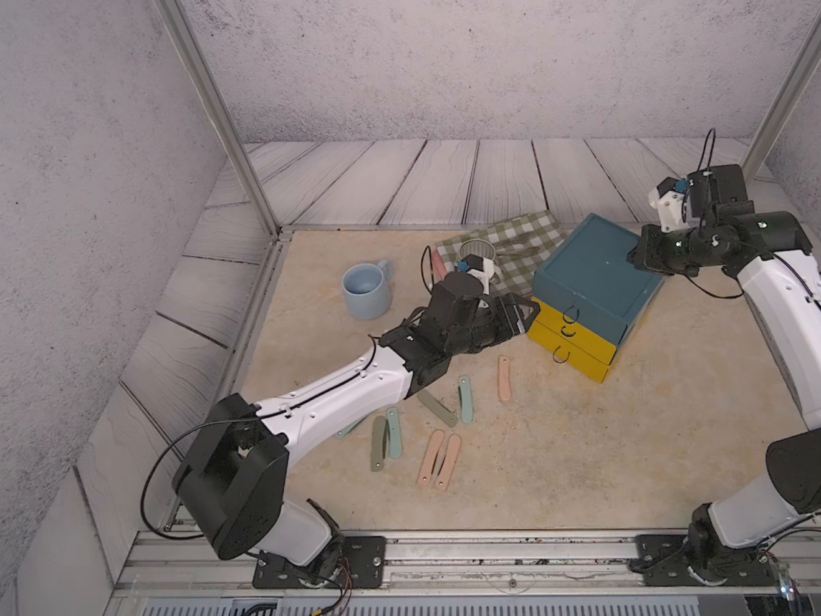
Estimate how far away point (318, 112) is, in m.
1.02
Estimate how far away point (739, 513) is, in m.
0.60
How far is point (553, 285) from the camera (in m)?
0.83
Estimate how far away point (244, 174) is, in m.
1.11
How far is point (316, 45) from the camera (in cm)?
92.0
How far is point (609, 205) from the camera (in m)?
1.22
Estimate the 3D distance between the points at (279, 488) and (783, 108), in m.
1.13
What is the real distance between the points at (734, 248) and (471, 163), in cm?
70.2
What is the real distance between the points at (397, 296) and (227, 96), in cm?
55.8
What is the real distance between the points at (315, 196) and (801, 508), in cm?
110.7
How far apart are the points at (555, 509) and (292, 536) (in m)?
0.44
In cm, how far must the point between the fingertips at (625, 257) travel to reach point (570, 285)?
10.5
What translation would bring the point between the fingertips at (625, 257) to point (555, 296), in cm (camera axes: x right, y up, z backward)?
-11.2, -6.7, -3.4
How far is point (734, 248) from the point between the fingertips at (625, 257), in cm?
25.9
